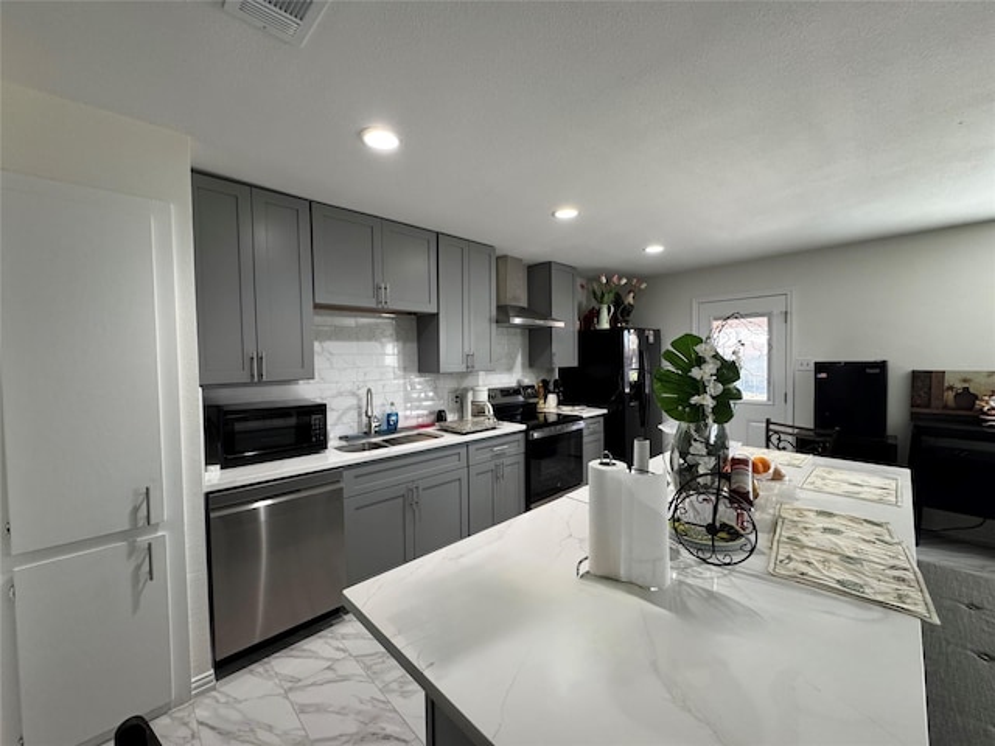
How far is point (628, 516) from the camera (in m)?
0.981
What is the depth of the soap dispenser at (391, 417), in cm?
304.3
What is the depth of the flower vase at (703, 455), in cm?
132.8
